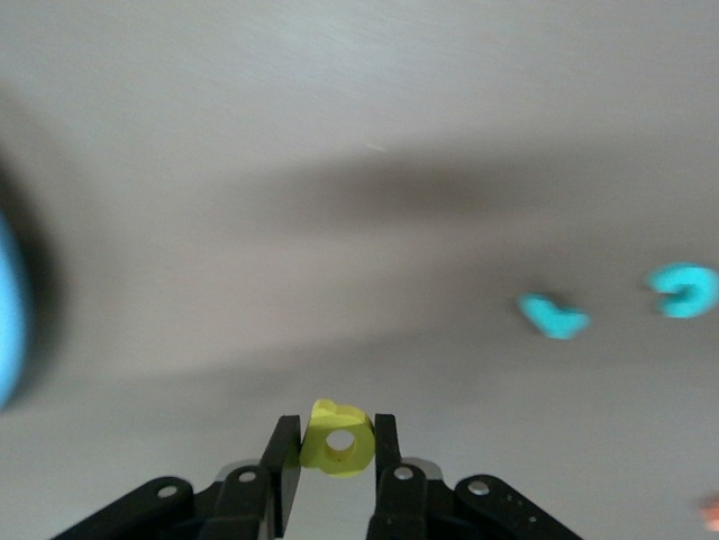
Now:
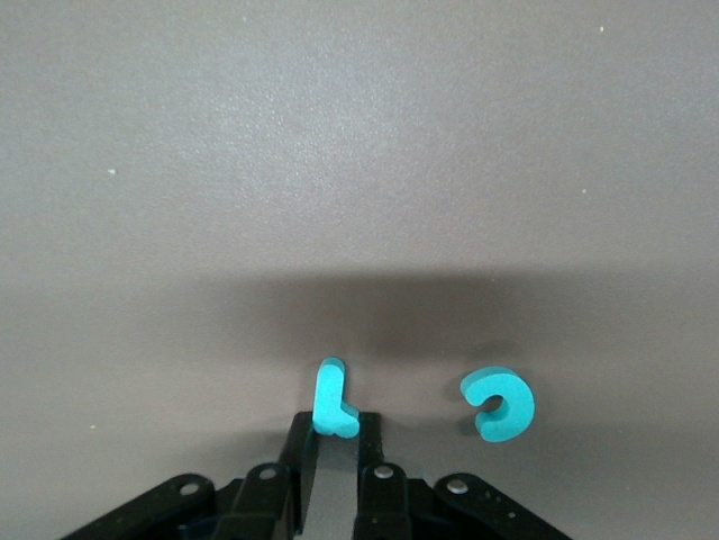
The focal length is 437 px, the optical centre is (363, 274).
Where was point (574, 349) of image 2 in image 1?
out of view
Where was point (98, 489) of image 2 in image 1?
[377, 379]
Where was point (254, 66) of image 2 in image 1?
[492, 41]
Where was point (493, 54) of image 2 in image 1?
out of view
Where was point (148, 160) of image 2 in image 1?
[406, 133]
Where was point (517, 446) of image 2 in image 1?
[695, 316]
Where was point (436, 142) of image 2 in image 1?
[646, 85]
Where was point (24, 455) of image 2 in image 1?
[323, 361]
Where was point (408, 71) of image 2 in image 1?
[626, 25]
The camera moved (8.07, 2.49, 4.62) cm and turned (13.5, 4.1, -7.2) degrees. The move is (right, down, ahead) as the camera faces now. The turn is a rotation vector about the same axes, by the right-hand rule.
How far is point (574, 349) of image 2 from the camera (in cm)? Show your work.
In image 1: out of view, so can't triangulate
Estimated depth: about 15.1 cm
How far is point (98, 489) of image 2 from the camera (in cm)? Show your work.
In image 1: (377, 379)
Lens distortion: small
With the camera's turn undone = (377, 379) rotated by (-13.5, -4.1, 7.2) degrees = (324, 496)
Shift in x = 324 - 98 = 226 px
Pixels from centre = 324 - 363 = -39 px
Depth = (focal length * move right - pixels from centre * move ahead) / shift = (437 * 8.07 - (-39) * 4.62) / 226 = (3526.59 - (-180.18)) / 226 = 3706.77 / 226 = 16.4 cm
